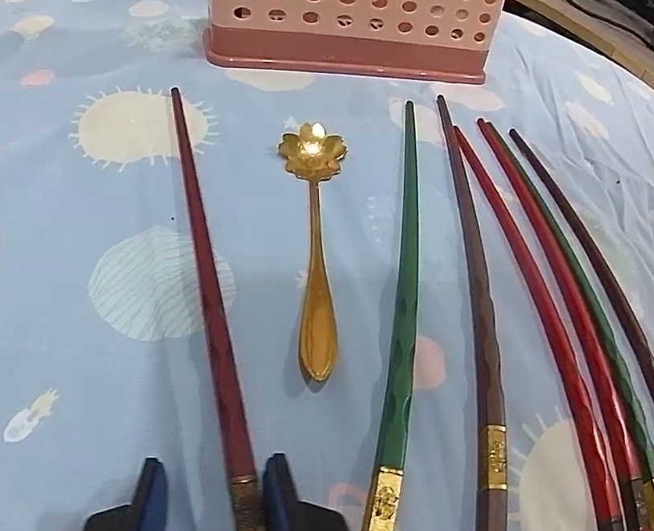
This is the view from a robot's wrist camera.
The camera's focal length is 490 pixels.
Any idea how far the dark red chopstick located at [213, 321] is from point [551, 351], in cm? 12.1 centimeters.
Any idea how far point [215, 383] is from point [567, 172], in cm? 22.9 centimeters.
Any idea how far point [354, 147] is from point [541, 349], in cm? 11.8 centimeters.
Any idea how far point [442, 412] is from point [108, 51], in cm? 26.8 centimeters.
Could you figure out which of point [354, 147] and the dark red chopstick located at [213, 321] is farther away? Point [354, 147].
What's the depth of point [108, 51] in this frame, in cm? 26.1 centimeters.
